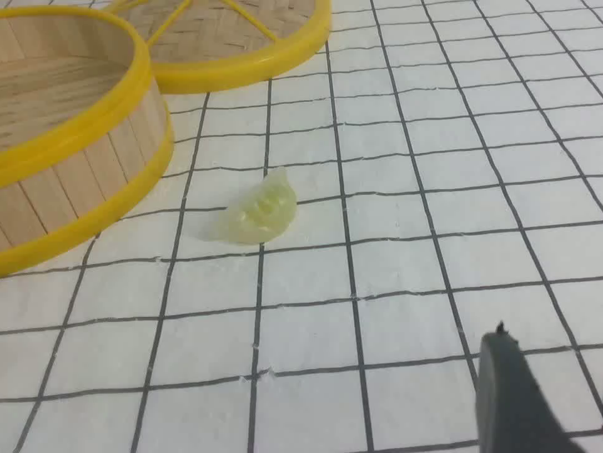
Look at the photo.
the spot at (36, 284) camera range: 318 mm.
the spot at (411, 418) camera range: 233 mm.
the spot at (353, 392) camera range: 245 mm.
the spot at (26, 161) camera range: 300 mm.
